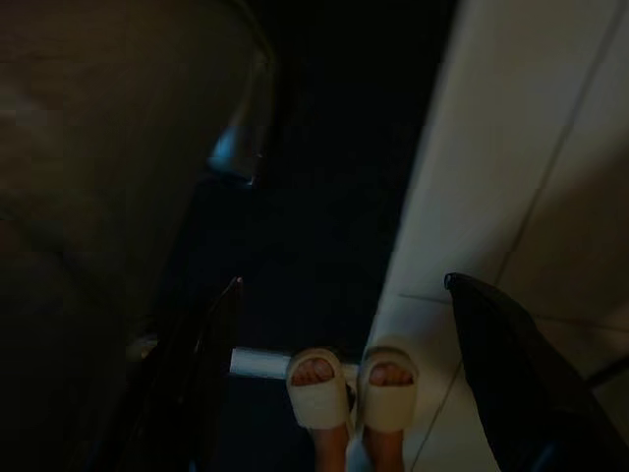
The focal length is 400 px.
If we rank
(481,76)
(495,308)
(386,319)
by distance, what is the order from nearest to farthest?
(495,308)
(481,76)
(386,319)

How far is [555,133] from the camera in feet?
1.940

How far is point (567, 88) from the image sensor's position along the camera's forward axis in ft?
1.829

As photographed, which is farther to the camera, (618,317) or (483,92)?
(618,317)

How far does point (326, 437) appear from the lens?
791 mm

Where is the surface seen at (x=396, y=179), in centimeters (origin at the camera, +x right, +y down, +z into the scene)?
(13.3, -8.0, 66.1)

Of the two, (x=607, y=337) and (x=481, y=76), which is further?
(x=607, y=337)

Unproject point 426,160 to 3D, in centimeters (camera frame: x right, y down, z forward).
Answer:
(16.9, -10.3, 61.0)

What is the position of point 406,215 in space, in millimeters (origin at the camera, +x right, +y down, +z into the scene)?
(155, -20, 686)

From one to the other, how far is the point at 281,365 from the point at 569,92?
0.688 m

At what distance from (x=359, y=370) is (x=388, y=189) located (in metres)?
0.380

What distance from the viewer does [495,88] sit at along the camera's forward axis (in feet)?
1.838

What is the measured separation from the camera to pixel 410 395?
2.591 ft

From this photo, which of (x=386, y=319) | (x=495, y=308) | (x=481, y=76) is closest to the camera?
(x=495, y=308)

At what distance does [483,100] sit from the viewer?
0.567m

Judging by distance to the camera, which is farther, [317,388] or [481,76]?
[317,388]

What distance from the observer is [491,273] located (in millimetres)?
706

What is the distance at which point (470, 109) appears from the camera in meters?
0.572

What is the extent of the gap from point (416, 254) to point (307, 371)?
0.319 metres

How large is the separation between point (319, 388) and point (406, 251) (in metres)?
0.328

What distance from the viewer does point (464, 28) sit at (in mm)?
528

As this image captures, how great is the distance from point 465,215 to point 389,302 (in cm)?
21.6

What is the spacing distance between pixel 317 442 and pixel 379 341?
23.9 centimetres
